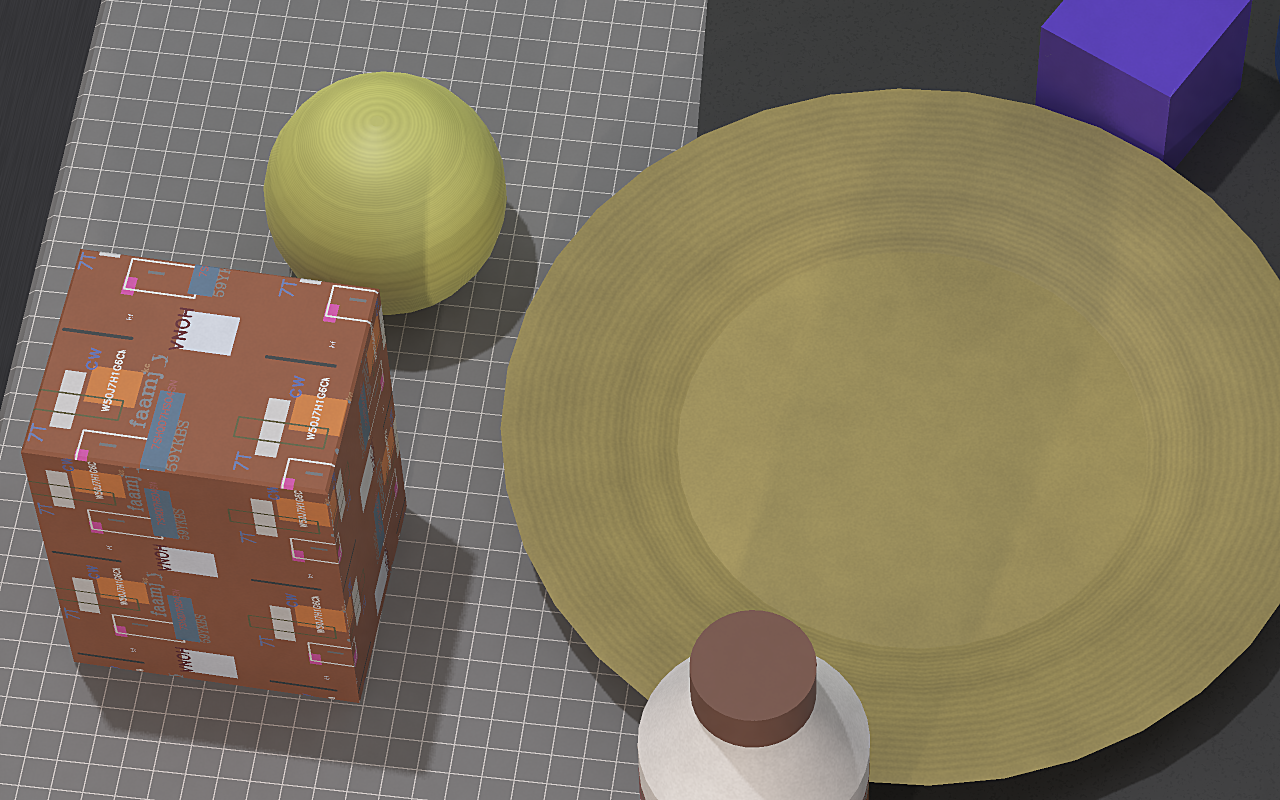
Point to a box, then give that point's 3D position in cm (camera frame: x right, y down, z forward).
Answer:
(218, 473), at (-10.4, 1.8, 116.2)

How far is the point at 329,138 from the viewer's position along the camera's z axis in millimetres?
1269

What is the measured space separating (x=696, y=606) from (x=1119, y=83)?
0.634 ft

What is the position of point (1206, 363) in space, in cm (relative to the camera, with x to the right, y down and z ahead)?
(15.4, -1.0, 128.4)

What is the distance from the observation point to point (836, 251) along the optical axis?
1.314 metres

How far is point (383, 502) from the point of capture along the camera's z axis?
4.073 feet

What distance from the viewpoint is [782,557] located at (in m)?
1.261

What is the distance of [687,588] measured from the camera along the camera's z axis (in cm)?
125.1

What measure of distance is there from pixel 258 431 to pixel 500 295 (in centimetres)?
16.3

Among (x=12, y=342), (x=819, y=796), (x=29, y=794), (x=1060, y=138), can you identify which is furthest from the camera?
(x=12, y=342)

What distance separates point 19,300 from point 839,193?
79.8 centimetres

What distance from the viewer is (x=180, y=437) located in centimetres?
116.8

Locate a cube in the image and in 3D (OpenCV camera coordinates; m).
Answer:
(1144, 67), at (0.139, -0.092, 1.299)

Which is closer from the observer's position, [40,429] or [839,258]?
[40,429]

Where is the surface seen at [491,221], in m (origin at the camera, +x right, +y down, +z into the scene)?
(-0.040, -0.049, 1.283)

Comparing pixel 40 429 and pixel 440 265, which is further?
pixel 440 265

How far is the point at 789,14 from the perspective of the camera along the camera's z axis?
136.6 cm

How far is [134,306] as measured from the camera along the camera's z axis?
1.190 m

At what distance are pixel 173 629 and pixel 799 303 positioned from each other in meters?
0.202
